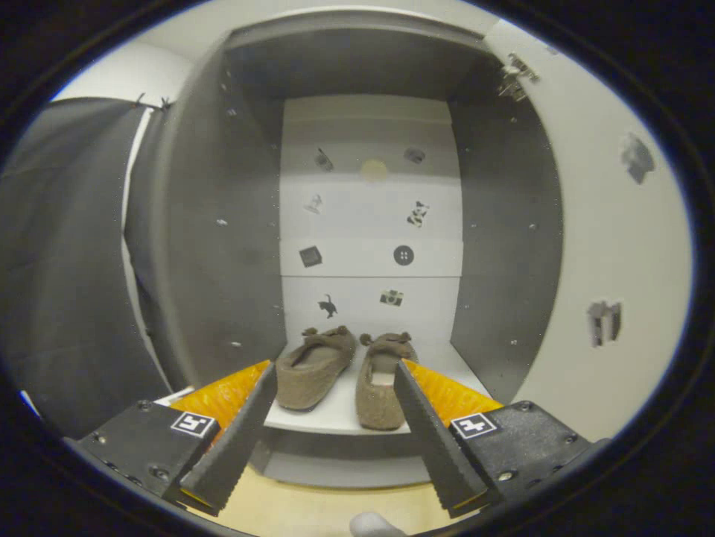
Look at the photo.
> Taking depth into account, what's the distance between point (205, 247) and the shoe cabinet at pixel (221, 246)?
About 0.028 meters
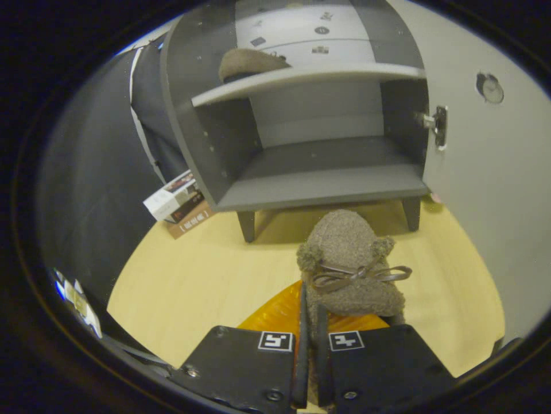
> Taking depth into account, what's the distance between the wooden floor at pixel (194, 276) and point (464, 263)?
About 0.531 meters
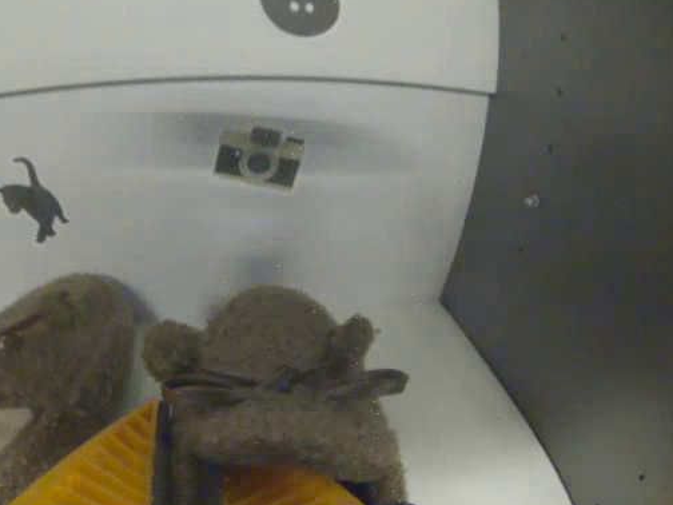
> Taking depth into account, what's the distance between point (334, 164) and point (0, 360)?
About 0.186 meters
